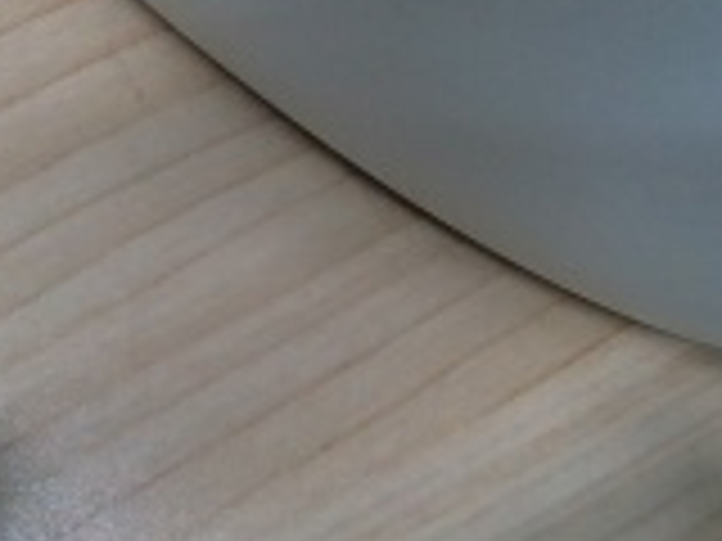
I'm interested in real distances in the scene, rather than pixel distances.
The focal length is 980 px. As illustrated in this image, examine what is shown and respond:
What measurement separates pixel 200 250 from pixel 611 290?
1.87 inches

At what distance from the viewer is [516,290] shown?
0.396 ft

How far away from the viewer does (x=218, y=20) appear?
0.12m

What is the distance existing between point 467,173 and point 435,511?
0.04 metres

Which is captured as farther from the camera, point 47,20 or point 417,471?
point 47,20

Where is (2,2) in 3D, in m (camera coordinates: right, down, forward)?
(-0.049, -0.037, 0.131)

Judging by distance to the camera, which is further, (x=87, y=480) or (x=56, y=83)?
(x=56, y=83)

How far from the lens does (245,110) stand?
129mm

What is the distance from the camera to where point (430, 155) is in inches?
4.53

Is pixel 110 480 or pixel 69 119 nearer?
pixel 110 480

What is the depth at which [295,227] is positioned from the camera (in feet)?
0.39

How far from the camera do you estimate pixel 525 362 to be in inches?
4.44

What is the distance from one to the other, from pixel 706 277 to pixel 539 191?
2.0cm

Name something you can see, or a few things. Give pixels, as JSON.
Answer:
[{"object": "pedal bin", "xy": [692, 20]}]

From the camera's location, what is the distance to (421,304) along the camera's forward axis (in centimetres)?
11.5

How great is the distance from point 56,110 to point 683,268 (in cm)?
7.7

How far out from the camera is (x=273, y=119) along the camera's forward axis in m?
0.13

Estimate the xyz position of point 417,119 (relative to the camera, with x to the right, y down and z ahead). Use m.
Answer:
(0.006, -0.017, 0.112)
